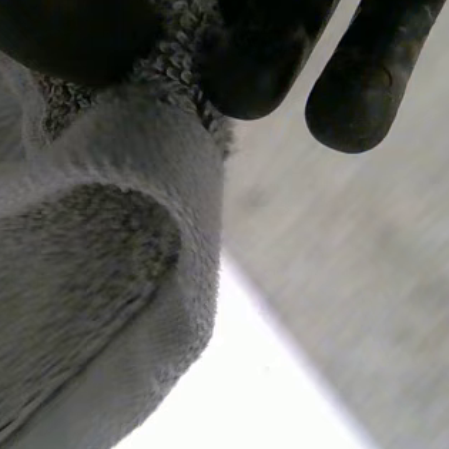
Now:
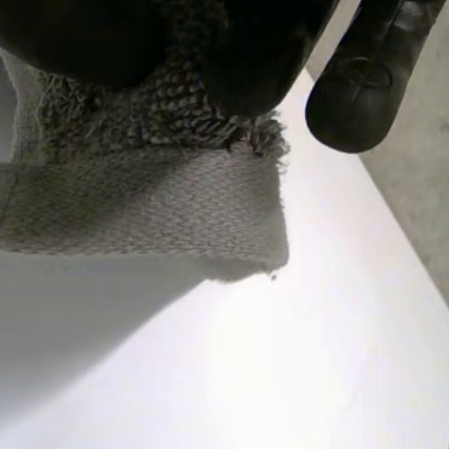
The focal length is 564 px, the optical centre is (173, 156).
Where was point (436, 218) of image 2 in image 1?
[420, 441]
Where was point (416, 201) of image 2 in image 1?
[393, 421]
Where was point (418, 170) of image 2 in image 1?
[386, 383]
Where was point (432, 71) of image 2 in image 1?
[378, 271]
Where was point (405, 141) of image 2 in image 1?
[365, 351]
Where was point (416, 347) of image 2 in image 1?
out of view
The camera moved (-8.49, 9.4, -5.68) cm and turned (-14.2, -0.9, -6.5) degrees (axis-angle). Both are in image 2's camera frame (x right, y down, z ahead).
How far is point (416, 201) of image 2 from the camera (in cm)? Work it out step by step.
Match in image 1: (393, 421)
Lens distortion: small
Without the rotation = (393, 421) rotated by (14.2, 0.9, 6.5) degrees = (363, 288)
Shift in y = 288 - 201 = 87 px
Pixels from centre = 288 - 156 = 132 px
Depth = (focal length · move down - pixels from centre · move ahead) / shift = (564 · 9.4 - 132 · (-5.68)) / 87 = (5301.6 - (-749.76)) / 87 = 6051.36 / 87 = 69.6 cm
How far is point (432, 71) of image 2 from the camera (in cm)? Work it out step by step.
Match in image 1: (378, 271)
Lens distortion: small
Without the rotation = (378, 271) rotated by (14.2, 0.9, 6.5) degrees = (377, 153)
Shift in y = 153 - 71 = 82 px
Pixels from centre = 153 - 156 = -3 px
Depth = (focal length · move down - pixels from centre · move ahead) / shift = (564 · 9.4 - (-3) · (-5.68)) / 82 = (5301.6 - 17.04) / 82 = 5284.56 / 82 = 64.4 cm
